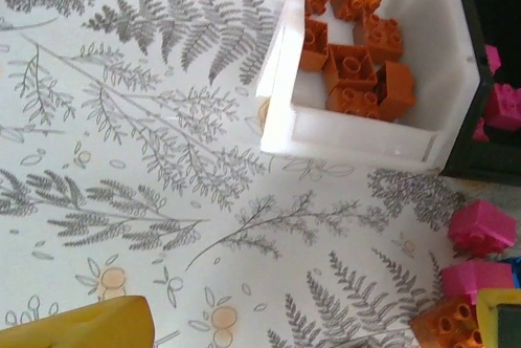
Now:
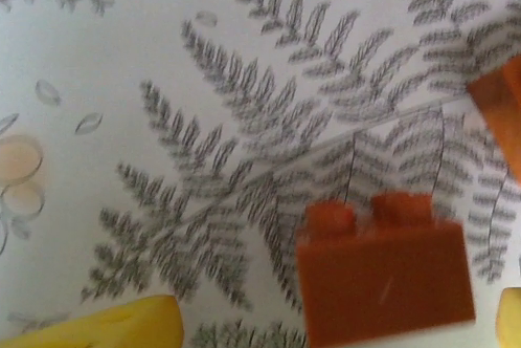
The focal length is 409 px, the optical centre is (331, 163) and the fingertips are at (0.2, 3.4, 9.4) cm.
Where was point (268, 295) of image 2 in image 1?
out of view
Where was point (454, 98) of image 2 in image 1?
[409, 328]
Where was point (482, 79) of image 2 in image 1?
[421, 322]
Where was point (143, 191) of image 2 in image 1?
[277, 345]
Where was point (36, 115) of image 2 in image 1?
[239, 298]
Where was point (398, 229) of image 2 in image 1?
out of view
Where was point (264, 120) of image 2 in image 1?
[333, 322]
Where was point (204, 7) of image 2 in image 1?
[317, 267]
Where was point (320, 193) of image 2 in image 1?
out of view
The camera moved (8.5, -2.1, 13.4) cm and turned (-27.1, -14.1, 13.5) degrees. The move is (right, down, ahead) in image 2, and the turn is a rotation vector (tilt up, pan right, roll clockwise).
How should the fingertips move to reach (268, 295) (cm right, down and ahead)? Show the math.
Same point in image 1: out of view, so can't triangulate
Depth by eye: about 10.2 cm
Right of the camera = (x - centre x) * depth / focal length = (268 - 331) * 10.2 / 409 = -1.6 cm
Down from the camera = (y - centre y) * depth / focal length = (295 - 163) * 10.2 / 409 = 3.3 cm
Offset = (right, down, depth) - fingertips = (-1.6, 3.3, 10.2) - (0.2, 3.4, 9.4) = (-1.8, -0.1, 0.8) cm
Between the fingers? maybe
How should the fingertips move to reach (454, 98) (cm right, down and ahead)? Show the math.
Same point in image 1: (409, 328)
Lens distortion: small
With the camera's turn undone = (409, 328) rotated by (27.1, 14.1, -13.5) degrees = (528, 97)
Shift in x = 528 - 454 = 74 px
Pixels from centre = 528 - 331 = 197 px
Depth = (focal length * move right - pixels from centre * move ahead) / shift = (409 * 8.5 - 197 * 13.4) / 74 = (3476.5 - 2639.8) / 74 = 836.7 / 74 = 11.3 cm
Right of the camera = (x - centre x) * depth / focal length = (454 - 331) * 11.3 / 409 = 3.4 cm
Down from the camera = (y - centre y) * depth / focal length = (98 - 163) * 11.3 / 409 = -1.8 cm
Offset = (right, down, depth) - fingertips = (3.4, -1.8, 11.3) - (0.2, 3.4, 9.4) = (3.2, -5.2, 1.9) cm
Between the fingers? no
